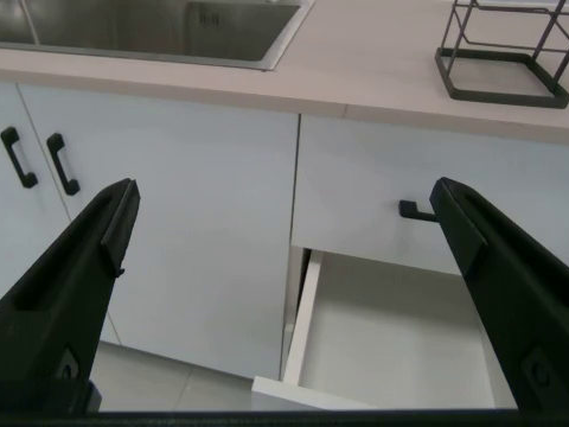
For the spot at <159, 394> and the spot at <474, 209>, which is farther from the camera?
Answer:
spot at <159, 394>
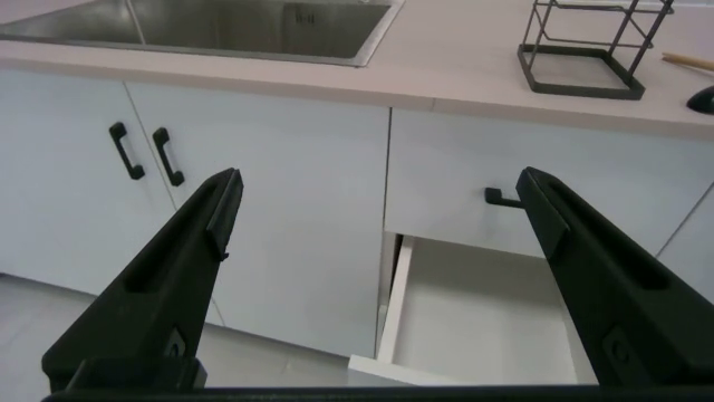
For the spot at <78, 83> and the spot at <235, 328>, which is farther from the camera?
Answer:
spot at <235, 328>
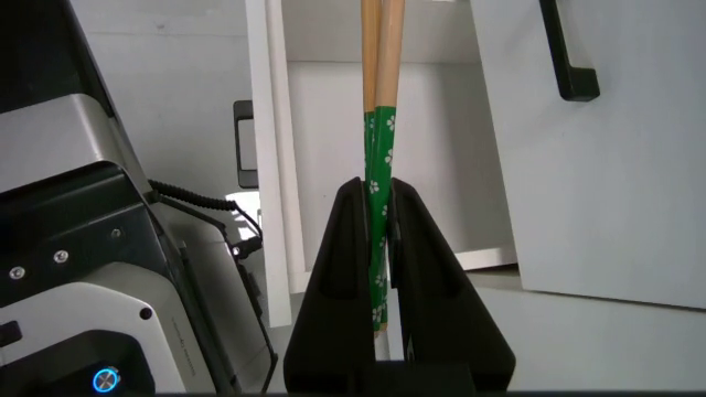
For the spot at <243, 52> and the spot at <538, 136>, which is farther from the camera?
Answer:
spot at <243, 52>
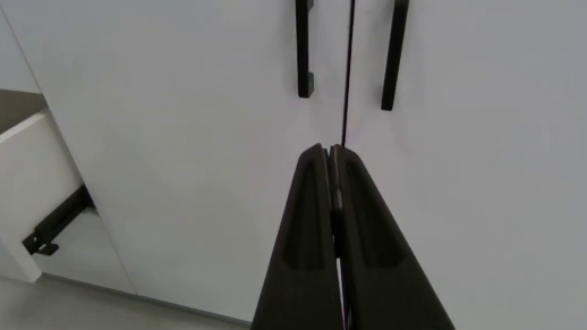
For the spot at <471, 43> and the spot at <384, 167>, which is farther from the camera?
Answer:
spot at <384, 167>
